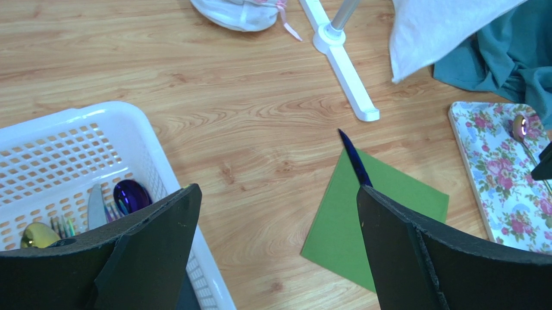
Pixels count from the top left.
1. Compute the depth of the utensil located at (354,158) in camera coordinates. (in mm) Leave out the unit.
465
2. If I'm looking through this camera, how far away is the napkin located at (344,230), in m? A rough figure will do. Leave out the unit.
0.42
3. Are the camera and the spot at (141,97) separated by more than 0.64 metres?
No.
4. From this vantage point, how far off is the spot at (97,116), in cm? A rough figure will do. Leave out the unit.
30
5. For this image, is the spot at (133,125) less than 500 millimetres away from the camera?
Yes.
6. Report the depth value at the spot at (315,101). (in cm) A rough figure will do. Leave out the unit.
49
